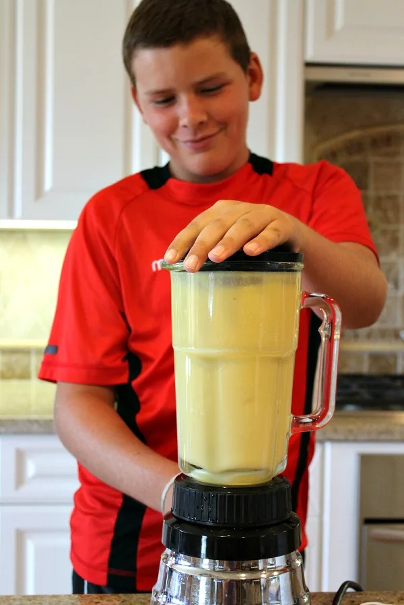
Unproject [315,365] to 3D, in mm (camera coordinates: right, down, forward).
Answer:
(165, 91, 1050)

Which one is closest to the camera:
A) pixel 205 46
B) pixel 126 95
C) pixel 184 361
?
pixel 184 361

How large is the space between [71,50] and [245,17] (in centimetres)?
48

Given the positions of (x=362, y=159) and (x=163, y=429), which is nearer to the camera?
(x=163, y=429)

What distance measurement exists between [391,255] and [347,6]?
30.5 inches

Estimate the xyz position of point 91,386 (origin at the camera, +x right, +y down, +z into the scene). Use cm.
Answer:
(-16, 12, 103)

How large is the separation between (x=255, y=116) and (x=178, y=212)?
99 cm

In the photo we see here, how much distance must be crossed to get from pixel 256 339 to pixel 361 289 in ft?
1.18

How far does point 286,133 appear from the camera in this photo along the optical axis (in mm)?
1988

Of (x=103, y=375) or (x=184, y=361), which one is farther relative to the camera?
(x=103, y=375)

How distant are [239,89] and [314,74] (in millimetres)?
1090

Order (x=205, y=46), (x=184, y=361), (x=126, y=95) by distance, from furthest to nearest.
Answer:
(x=126, y=95) → (x=205, y=46) → (x=184, y=361)

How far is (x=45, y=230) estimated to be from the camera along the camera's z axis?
226cm

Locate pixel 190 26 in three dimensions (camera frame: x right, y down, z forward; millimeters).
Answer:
(-14, -359, 938)

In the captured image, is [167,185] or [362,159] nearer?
[167,185]

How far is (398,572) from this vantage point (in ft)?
5.48

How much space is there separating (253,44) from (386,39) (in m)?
0.37

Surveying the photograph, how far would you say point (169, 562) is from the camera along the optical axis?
57 centimetres

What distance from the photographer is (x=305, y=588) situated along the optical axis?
57 cm

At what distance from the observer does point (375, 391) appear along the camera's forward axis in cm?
204

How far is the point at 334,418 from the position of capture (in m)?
1.73

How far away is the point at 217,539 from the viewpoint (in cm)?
53

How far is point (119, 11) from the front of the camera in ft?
6.43
